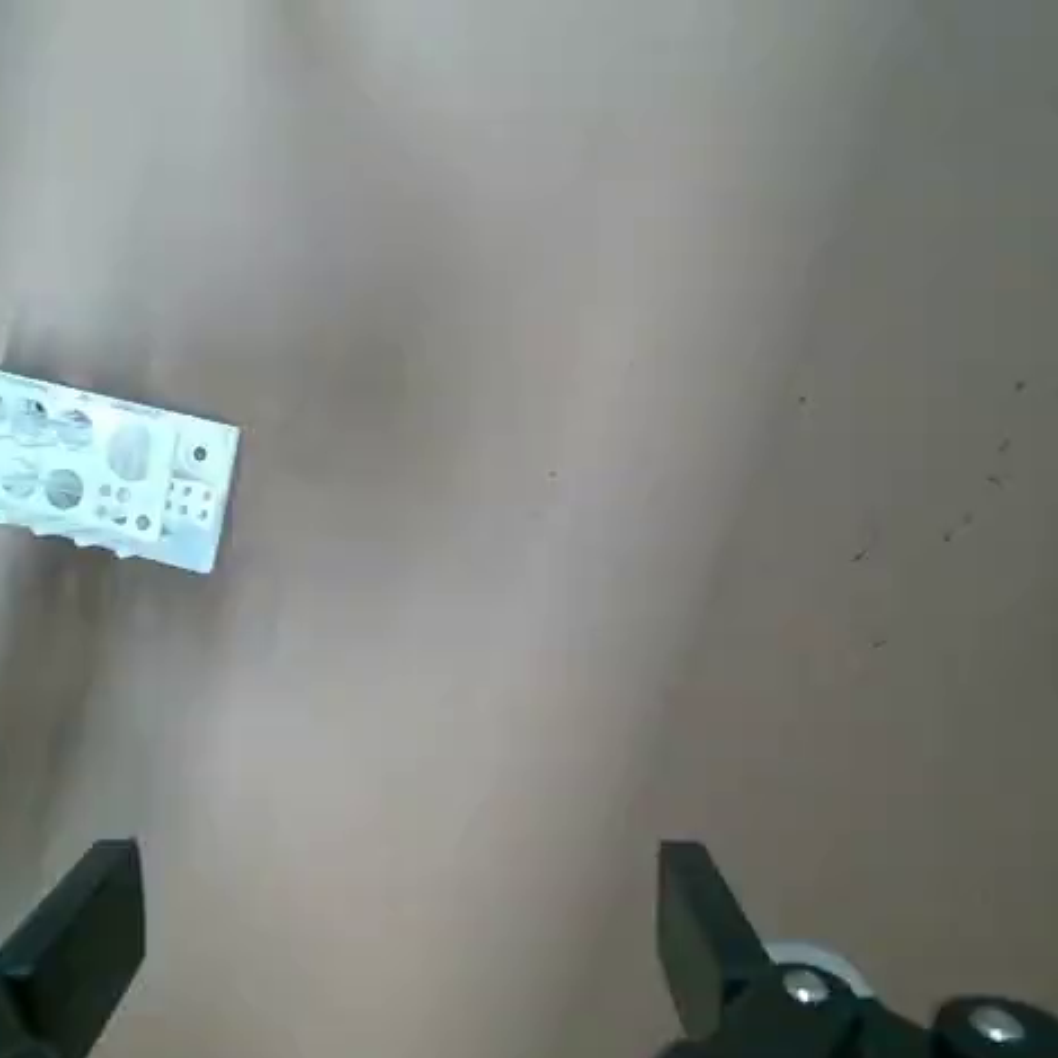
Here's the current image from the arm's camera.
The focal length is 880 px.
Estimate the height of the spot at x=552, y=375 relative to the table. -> 0.0 cm
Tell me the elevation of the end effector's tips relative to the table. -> 40.3 cm
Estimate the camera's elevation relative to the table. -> 55.0 cm
